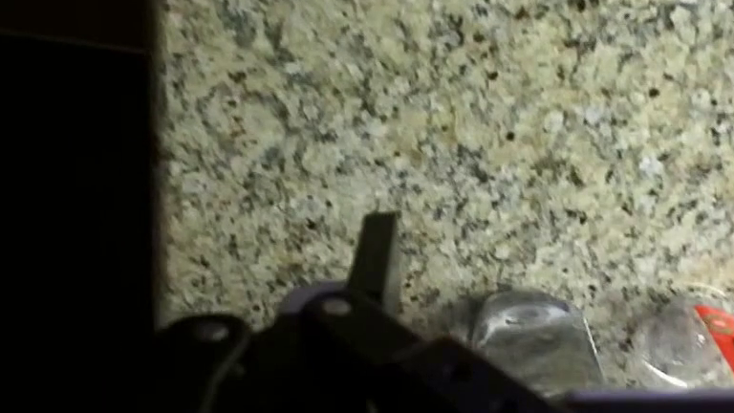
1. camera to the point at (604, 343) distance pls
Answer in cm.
Roughly 40.6 centimetres.
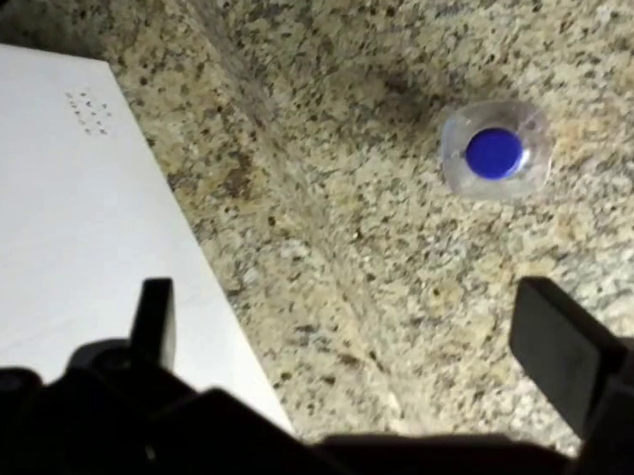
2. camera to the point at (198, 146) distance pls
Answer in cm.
Roughly 48.3 centimetres.
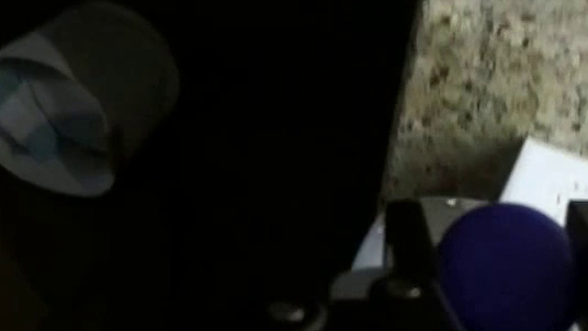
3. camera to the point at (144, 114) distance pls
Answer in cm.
Roughly 187.3 centimetres.
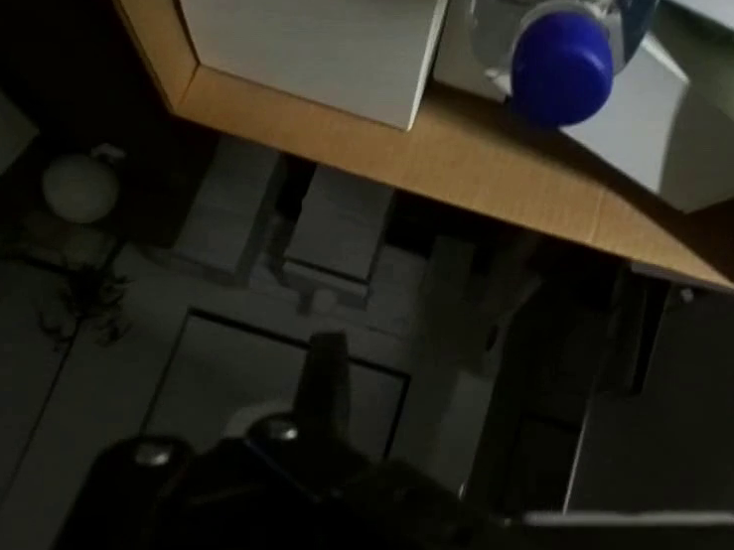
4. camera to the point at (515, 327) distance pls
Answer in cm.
Roughly 256.2 centimetres.
